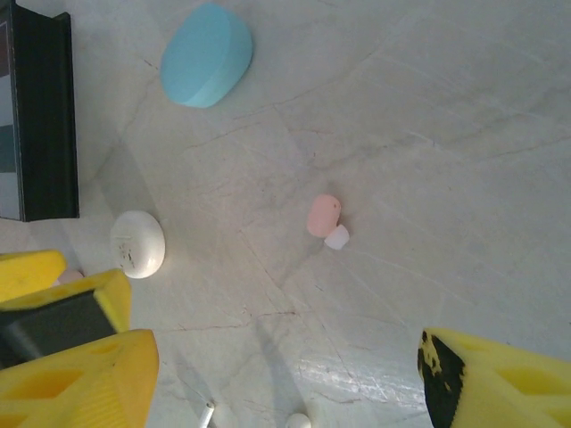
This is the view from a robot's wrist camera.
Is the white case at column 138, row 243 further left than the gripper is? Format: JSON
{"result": true}
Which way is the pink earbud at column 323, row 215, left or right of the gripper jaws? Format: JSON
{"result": "right"}
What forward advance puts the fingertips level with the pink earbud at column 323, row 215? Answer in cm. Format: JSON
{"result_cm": 8.6}
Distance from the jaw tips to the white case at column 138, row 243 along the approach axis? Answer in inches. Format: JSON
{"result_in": 5.5}
